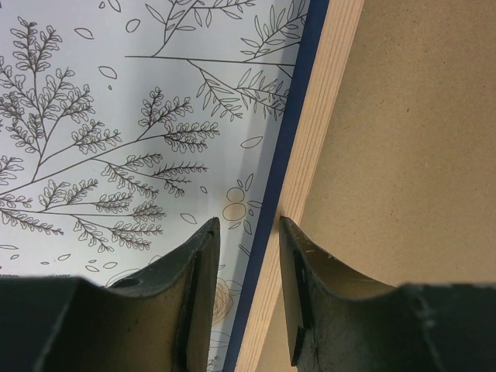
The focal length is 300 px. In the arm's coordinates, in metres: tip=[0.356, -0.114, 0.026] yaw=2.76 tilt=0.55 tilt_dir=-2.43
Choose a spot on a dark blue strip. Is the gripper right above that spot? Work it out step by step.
Dark blue strip: at (267, 218)
Spot straight below the gripper: (240, 211)
Offset right in the picture ≈ 0.011 m
Offset up in the picture ≈ 0.001 m
Picture right, in the arm's axes = (cos(yaw), sin(yaw)) = (cos(2.76), sin(2.76)) = (-0.928, 0.372)
Picture up, in the arm's axes = (-sin(yaw), cos(yaw)) = (-0.372, -0.928)
Move = offset right · picture right + offset up · picture up = 0.011 · (-0.928, 0.372) + 0.001 · (-0.372, -0.928) = (-0.011, 0.003) m
New position = tip + move = (0.356, -0.114) + (-0.011, 0.003) = (0.345, -0.111) m
Distance to move = √((-0.011)² + 0.003²) = 0.011 m
Lined up (within 0.02 m)? 0.011 < 0.02, so yes
